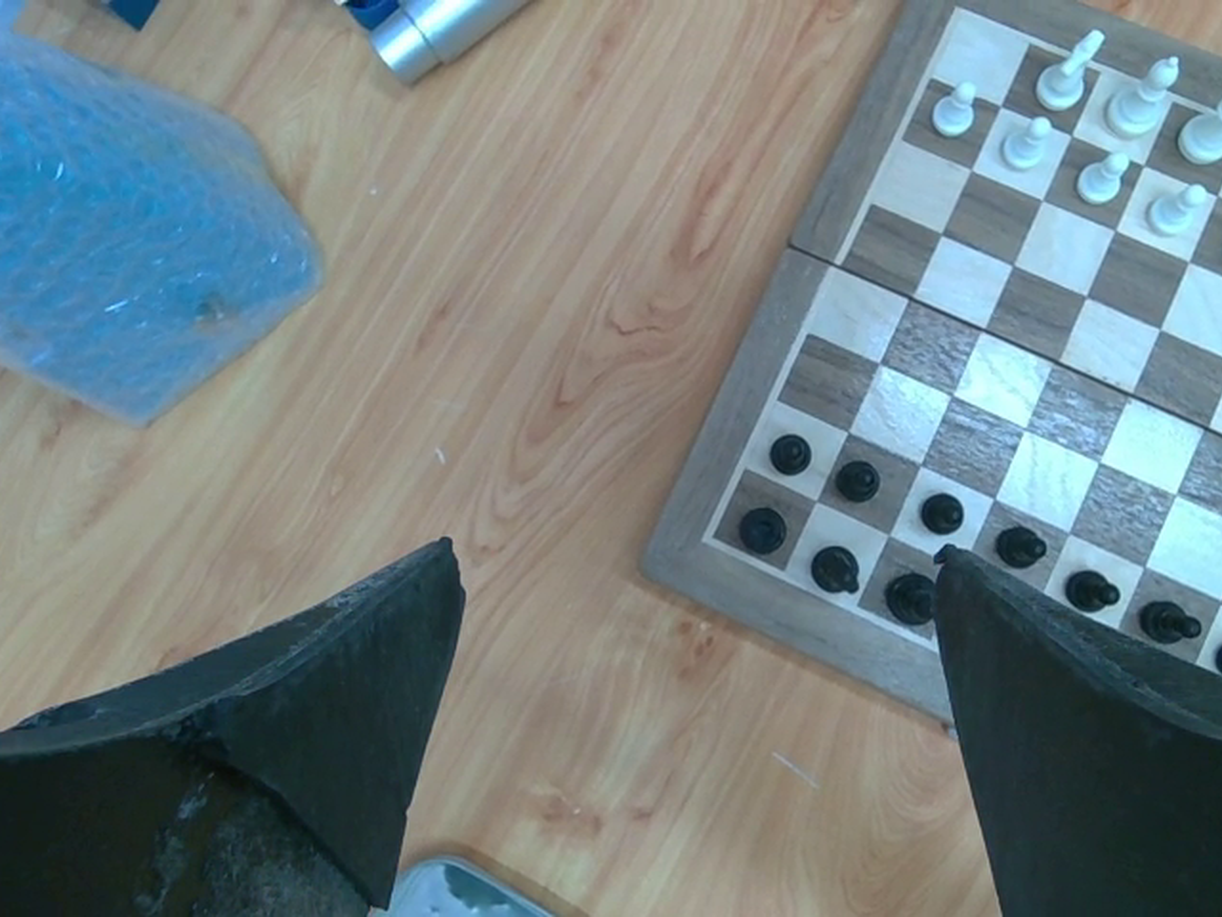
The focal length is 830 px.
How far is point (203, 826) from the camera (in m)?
0.071
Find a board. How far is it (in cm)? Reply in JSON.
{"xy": [1221, 421], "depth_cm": 31.4}
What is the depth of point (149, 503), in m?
0.365
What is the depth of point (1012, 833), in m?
0.112
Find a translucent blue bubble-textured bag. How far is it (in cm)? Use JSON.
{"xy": [96, 243], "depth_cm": 27.3}
